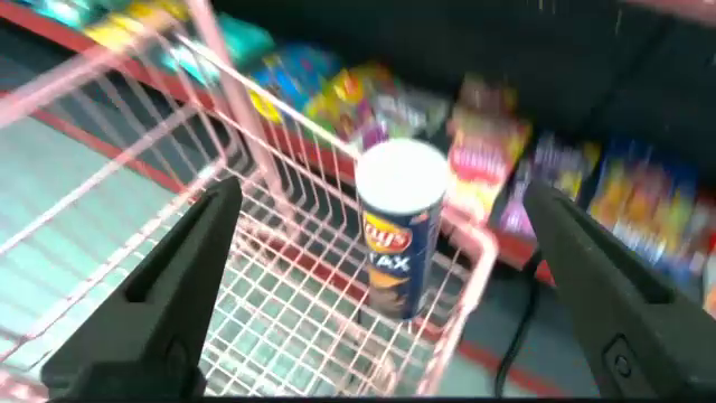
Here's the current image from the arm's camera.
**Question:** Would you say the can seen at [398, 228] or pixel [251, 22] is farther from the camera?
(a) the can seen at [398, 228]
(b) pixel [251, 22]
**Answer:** b

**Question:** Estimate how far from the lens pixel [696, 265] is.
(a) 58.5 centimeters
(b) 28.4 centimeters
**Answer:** a

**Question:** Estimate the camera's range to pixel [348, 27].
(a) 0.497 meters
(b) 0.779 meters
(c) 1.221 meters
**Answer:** b

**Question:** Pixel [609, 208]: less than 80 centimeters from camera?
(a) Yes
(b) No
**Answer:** a

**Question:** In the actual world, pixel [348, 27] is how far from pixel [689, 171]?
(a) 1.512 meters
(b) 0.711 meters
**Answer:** b

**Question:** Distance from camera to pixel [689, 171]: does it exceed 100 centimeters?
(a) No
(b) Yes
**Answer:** a

